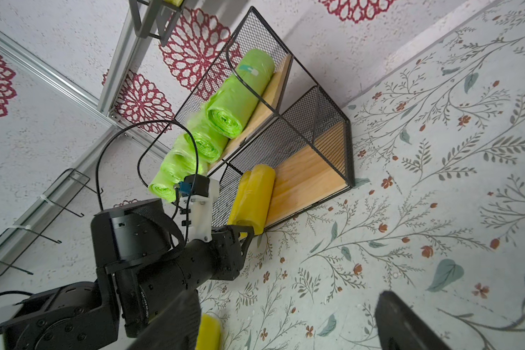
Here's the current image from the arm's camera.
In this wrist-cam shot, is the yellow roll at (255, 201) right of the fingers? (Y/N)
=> N
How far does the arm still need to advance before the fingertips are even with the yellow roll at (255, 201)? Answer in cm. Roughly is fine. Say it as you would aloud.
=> thirty-two centimetres
